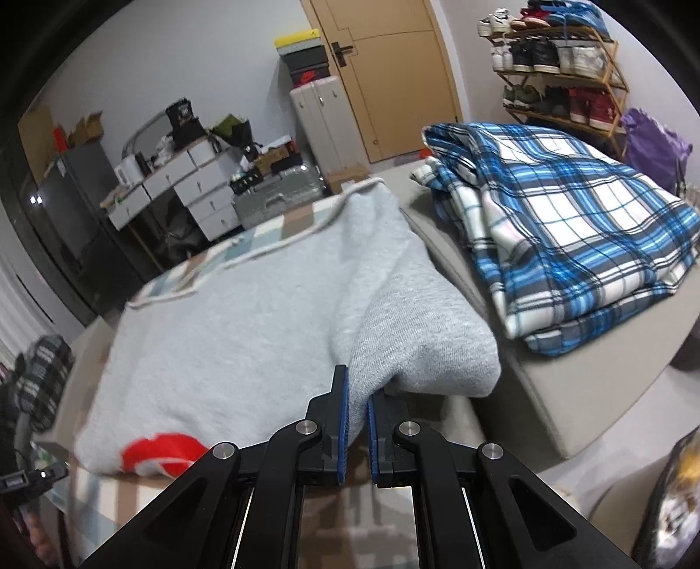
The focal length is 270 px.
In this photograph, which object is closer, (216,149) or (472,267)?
(472,267)

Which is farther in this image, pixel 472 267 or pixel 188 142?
pixel 188 142

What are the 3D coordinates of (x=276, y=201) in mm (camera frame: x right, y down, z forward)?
(-423, -507, 1279)

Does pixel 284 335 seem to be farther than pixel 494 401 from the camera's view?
Yes

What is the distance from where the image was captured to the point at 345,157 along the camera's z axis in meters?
1.38

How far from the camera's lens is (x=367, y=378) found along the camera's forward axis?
10.0 cm

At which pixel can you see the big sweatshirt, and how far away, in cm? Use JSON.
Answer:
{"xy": [245, 332], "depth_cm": 22.1}

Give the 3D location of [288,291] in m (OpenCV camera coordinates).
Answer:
(-0.067, -0.008, 0.253)

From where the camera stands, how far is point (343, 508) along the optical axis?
138 millimetres

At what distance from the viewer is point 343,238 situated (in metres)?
0.28

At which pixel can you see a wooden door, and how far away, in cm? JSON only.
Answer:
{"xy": [385, 78], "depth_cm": 136.9}

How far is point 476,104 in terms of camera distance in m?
1.40

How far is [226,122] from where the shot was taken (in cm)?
120.6

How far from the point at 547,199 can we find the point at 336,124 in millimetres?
1426

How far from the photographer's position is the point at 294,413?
16.1 cm

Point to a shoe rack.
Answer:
[535, 74]

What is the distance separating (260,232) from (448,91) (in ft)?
6.30

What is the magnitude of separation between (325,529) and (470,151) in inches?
12.30

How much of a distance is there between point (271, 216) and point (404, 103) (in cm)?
124.2

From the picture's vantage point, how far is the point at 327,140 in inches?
51.03
